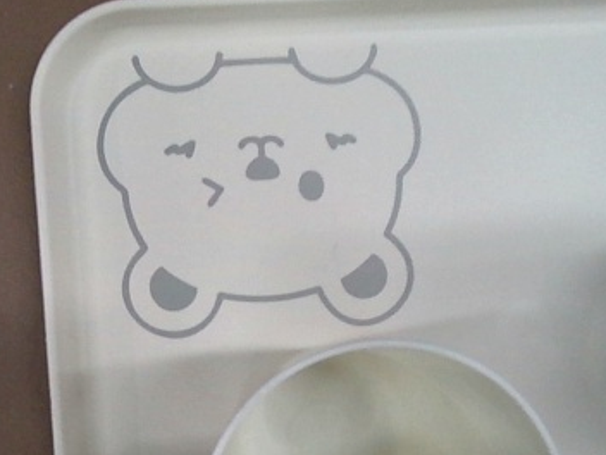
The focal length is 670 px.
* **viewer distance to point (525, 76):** 23.2 centimeters
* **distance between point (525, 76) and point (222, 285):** 12.0 centimeters
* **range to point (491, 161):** 22.8 centimeters
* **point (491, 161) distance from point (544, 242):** 3.2 centimeters
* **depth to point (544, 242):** 22.8 centimeters
